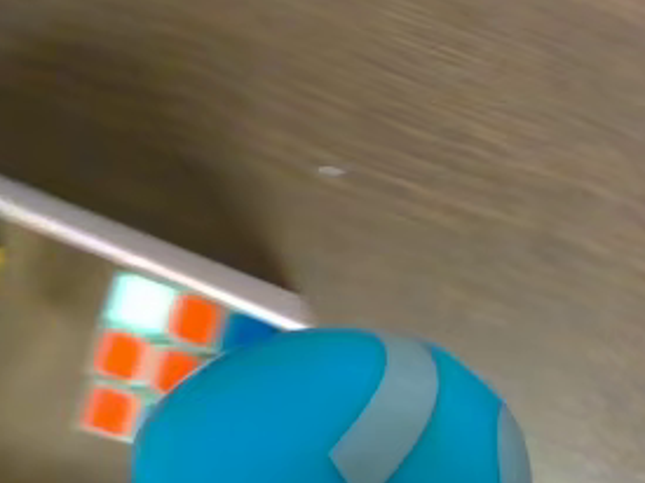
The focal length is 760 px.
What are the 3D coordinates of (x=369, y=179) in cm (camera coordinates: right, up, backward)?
(1.8, 2.5, -31.4)

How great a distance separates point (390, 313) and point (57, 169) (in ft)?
0.48

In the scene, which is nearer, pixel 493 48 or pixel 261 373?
pixel 261 373

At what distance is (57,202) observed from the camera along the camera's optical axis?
286mm

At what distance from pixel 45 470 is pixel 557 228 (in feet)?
0.77

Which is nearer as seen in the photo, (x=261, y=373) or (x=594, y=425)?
(x=261, y=373)

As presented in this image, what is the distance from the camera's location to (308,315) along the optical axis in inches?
12.36

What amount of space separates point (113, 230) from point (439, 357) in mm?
206

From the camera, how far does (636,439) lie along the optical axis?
32.4 centimetres

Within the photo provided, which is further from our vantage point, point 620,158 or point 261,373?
point 620,158

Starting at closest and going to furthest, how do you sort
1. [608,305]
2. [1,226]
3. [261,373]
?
[261,373], [1,226], [608,305]

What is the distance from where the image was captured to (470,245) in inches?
12.49

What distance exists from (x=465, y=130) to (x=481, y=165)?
1.6 centimetres

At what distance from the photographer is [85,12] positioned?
11.97 inches

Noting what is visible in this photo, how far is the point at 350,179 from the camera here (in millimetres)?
313

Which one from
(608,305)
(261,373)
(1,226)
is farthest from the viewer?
(608,305)

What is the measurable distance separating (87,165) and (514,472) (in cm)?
25.6

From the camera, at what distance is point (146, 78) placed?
0.31 metres

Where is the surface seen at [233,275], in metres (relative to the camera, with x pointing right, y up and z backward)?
(-0.033, -0.013, -0.281)

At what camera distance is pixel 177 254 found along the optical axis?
27.8 cm

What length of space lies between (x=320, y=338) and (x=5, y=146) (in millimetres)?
253

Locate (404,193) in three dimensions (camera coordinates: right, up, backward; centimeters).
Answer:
(3.3, 1.9, -31.5)

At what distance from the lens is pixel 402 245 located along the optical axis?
0.32 meters
